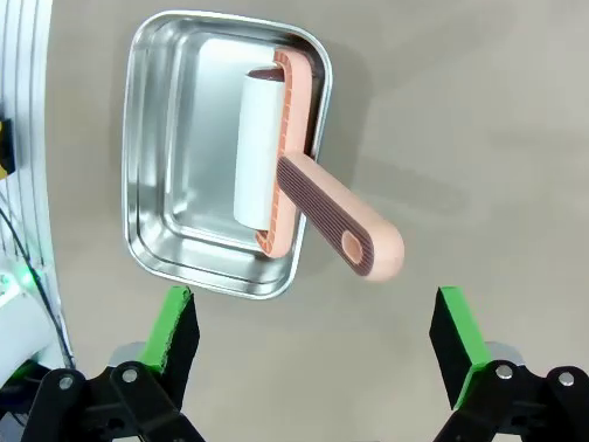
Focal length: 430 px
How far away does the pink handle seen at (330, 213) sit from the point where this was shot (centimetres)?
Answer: Roughly 19.4 cm.
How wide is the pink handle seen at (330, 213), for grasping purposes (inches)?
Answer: Roughly 1.0 in.
